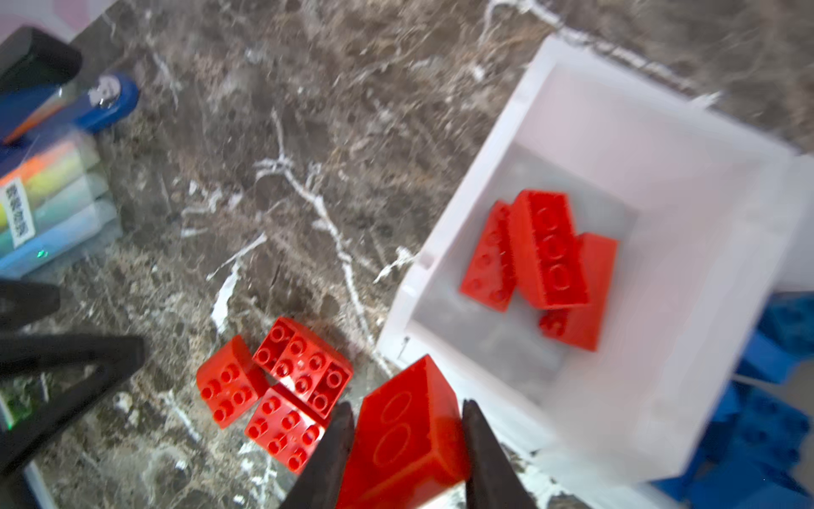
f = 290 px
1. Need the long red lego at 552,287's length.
6.4cm
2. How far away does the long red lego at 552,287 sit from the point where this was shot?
15.5cm
